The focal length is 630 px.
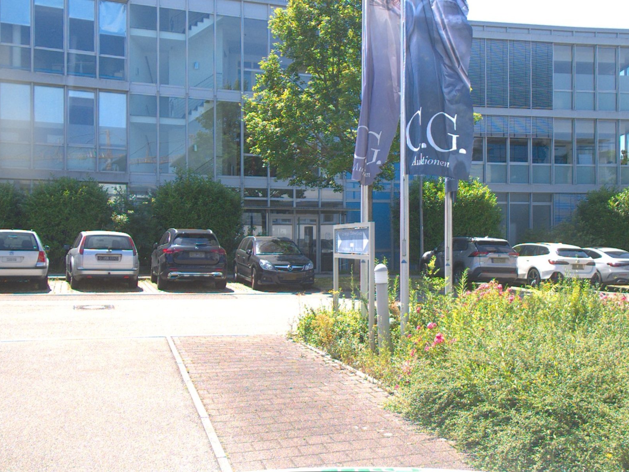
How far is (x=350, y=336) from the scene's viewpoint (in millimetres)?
8351

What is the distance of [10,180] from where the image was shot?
25.1 m

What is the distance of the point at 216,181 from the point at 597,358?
80.7 ft

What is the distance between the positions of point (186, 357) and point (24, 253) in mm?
9520

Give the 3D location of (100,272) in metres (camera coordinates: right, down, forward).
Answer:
(-5.58, 0.91, 16.79)

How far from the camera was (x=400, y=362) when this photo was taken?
6874mm

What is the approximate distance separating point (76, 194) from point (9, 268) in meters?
6.95

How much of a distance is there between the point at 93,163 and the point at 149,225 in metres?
5.21

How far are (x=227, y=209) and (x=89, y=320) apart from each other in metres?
12.6

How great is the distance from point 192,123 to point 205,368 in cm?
2208

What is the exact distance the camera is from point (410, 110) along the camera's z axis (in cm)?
838

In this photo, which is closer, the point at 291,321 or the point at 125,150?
the point at 291,321

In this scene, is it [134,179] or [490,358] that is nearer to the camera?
[490,358]

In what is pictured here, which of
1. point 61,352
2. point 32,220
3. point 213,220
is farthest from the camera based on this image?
point 213,220

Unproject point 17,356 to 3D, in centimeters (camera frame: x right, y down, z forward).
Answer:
(-367, 142, 799)

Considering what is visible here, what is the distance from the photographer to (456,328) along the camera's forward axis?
6367 millimetres

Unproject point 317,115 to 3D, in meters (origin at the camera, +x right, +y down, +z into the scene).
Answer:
(0.08, -3.48, 19.24)

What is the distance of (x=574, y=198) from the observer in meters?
31.7

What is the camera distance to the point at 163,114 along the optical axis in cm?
3292

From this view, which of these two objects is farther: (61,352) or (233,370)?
(61,352)

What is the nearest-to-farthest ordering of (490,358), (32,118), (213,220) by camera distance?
(490,358), (213,220), (32,118)

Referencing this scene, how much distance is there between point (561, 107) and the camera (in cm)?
3189

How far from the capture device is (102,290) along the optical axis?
17.1m
